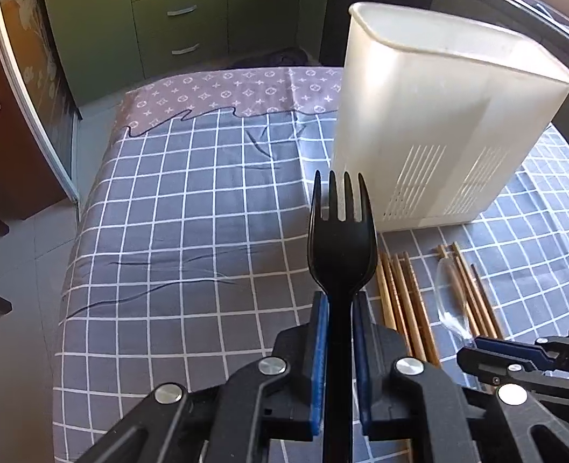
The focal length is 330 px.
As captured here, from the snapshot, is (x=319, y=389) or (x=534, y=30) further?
(x=534, y=30)

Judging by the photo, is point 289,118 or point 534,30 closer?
point 289,118

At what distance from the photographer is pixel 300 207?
0.881ft

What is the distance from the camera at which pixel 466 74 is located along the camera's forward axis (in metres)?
0.129

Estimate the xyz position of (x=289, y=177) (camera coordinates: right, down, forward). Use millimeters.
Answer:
(4, -47, 287)

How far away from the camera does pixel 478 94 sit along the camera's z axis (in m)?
0.139

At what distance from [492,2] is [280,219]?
2.963 ft

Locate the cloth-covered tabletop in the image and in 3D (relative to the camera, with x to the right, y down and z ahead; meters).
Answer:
[178,191], at (-0.093, -0.034, 0.280)

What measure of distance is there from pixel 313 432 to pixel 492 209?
0.942ft

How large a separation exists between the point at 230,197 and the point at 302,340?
19.9 cm

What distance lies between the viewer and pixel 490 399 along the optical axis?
61 millimetres

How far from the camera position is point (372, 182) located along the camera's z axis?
200 mm

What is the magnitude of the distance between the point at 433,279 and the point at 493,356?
0.095 metres

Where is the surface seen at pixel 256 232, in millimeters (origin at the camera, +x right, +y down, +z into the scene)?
(-22, 0, 256)

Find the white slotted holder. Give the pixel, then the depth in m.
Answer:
(448, 127), 0.160 m

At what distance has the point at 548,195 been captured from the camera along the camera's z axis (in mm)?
283

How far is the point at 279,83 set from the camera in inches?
14.71

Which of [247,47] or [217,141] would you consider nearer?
[217,141]

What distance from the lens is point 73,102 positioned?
54.15 inches
